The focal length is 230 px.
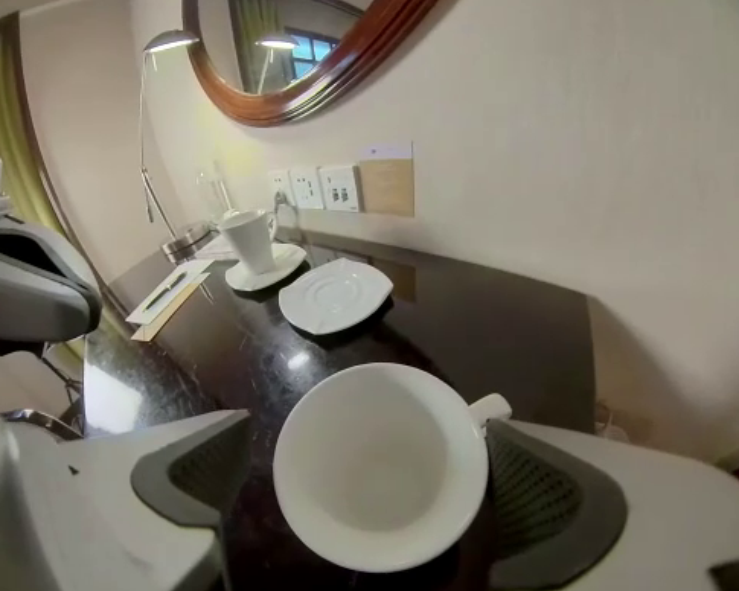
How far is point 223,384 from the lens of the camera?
21.6 cm

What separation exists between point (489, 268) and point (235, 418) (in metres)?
0.36

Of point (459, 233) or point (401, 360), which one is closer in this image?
point (401, 360)

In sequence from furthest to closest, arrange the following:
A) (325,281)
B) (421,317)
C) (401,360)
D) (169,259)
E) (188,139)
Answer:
1. (188,139)
2. (169,259)
3. (325,281)
4. (421,317)
5. (401,360)

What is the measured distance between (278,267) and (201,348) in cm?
18.2

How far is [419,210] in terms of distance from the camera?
35.9 cm

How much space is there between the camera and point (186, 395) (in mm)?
206

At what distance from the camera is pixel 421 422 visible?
0.09 meters

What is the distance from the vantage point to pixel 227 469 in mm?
55

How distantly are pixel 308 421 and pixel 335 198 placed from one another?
0.43m

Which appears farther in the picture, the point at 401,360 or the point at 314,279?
the point at 314,279

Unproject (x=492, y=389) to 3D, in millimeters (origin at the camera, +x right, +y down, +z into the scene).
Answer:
(110, 83, 181)

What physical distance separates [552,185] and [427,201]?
0.18 metres

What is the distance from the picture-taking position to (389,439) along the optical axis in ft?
0.30

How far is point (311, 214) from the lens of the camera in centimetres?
51.0

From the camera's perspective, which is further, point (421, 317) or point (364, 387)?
point (421, 317)

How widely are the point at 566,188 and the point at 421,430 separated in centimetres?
31.8

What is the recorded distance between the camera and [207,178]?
63.8 centimetres

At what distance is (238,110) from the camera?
410mm

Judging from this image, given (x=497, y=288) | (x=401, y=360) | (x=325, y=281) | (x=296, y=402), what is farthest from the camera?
(x=325, y=281)

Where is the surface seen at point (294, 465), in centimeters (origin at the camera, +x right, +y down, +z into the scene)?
(-3.2, 7.2, 8.1)

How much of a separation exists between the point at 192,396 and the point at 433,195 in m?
0.42

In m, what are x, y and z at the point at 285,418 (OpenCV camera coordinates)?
(-0.076, 0.111, 0.185)
